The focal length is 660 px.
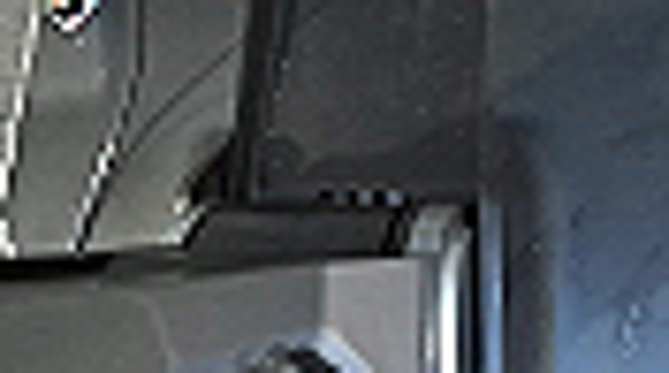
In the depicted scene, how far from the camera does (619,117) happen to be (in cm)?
40.7

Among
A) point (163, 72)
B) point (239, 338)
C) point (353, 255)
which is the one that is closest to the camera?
point (239, 338)

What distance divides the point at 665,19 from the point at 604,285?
0.552 ft

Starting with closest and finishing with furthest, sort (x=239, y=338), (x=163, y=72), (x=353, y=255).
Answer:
(x=239, y=338) < (x=353, y=255) < (x=163, y=72)

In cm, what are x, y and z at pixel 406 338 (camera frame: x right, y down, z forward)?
(3.5, 7.3, 32.9)

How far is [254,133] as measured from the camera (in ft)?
1.710

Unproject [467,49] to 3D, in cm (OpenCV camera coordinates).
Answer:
(9.7, -10.0, 47.5)

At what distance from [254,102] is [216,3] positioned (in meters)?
0.087

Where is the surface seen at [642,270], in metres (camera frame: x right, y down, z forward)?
(0.183, 0.049, 0.395)

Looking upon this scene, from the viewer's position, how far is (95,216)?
0.554 m

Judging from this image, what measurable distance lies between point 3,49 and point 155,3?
482mm

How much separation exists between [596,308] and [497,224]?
75 millimetres

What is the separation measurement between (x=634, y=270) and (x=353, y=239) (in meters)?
0.172

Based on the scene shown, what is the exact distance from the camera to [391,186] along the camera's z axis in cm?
48.5

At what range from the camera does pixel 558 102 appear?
16.63 inches

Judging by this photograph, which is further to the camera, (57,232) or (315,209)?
(57,232)

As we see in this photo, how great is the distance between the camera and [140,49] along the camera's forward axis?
54.3cm

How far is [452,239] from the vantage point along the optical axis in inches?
14.33

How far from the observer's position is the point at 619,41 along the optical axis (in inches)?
16.13

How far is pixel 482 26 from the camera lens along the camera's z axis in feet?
1.550

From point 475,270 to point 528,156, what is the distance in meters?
0.086

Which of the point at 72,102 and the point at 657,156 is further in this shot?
the point at 72,102

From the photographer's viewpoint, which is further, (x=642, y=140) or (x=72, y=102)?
(x=72, y=102)
